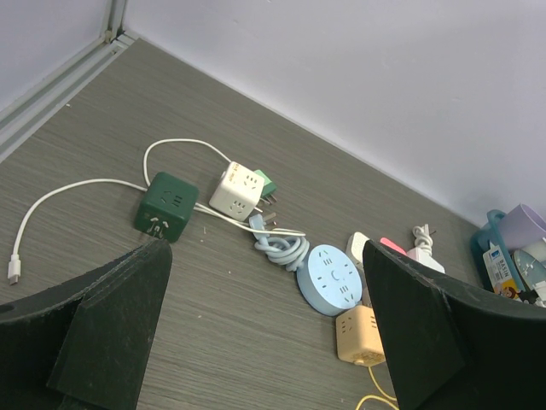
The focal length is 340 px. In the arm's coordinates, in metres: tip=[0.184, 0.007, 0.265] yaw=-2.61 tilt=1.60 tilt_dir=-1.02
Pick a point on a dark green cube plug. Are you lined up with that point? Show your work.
Dark green cube plug: pixel (165, 208)
Going straight down, the gripper lands at: (142, 382)
Offset right in the image ≈ -0.026 m, after correcting for the viewing angle (in raw pixels, the point is right of the landing spot)
Offset up in the image ≈ 0.164 m
Image right, in the arm's axes = (cos(yaw), sin(yaw)) = (cos(-2.61), sin(-2.61)) = (-0.862, -0.507)
Image up, in the arm's axes = (-sin(yaw), cos(yaw)) = (0.507, -0.862)
Move = offset right × image right + offset up × image up = -0.026 × (-0.862, -0.507) + 0.164 × (0.507, -0.862) = (0.106, -0.128) m
Goal = tip + move = (0.184, 0.007) + (0.106, -0.128) = (0.290, -0.121) m
Length of the move = √(0.106² + (-0.128)²) = 0.166 m
Lined up (within 0.02 m)? 0.166 ≥ 0.02, so no
